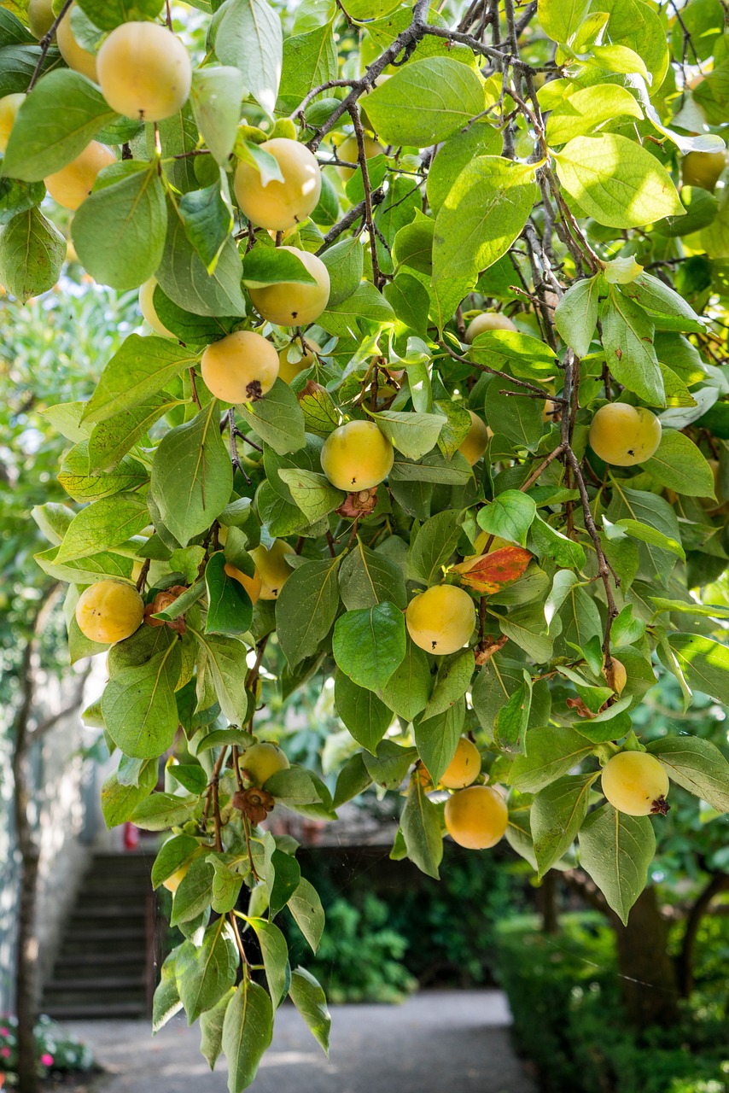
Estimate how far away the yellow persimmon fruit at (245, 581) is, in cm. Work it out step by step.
Endpoints: (226, 563), (258, 599)
Actual size ~ 4.0 cm
Apparent size = sqrt((258 - 226)**2 + (599 - 563)**2) = 48 px
Focal length ~ 840 px
Depth = focal length * actual size / apparent size = 840 * 4.0 / 48 = 70.0 cm
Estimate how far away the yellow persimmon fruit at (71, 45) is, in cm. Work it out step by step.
Endpoints: (68, 7), (96, 82)
Actual size ~ 5.0 cm
Apparent size = sqrt((96 - 68)**2 + (82 - 7)**2) = 80 px
Depth = focal length * actual size / apparent size = 840 * 5.0 / 80 = 52.5 cm
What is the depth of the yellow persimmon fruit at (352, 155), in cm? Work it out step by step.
Endpoints: (338, 173), (379, 142)
Actual size ~ 6.5 cm
Apparent size = sqrt((379 - 338)**2 + (173 - 142)**2) = 51 px
Depth = focal length * actual size / apparent size = 840 * 6.5 / 51 = 107.1 cm
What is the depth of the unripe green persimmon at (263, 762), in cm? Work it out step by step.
Endpoints: (244, 775), (280, 749)
Actual size ~ 4.5 cm
Apparent size = sqrt((280 - 244)**2 + (775 - 749)**2) = 44 px
Depth = focal length * actual size / apparent size = 840 * 4.5 / 44 = 85.9 cm
